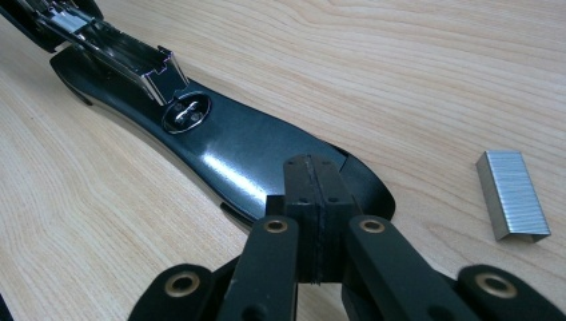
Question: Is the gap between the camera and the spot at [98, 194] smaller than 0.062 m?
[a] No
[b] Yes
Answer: a

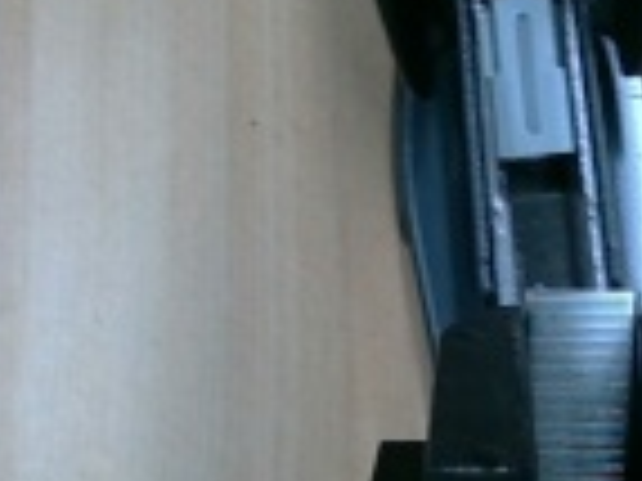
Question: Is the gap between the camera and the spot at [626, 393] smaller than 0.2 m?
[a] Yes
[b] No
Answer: a

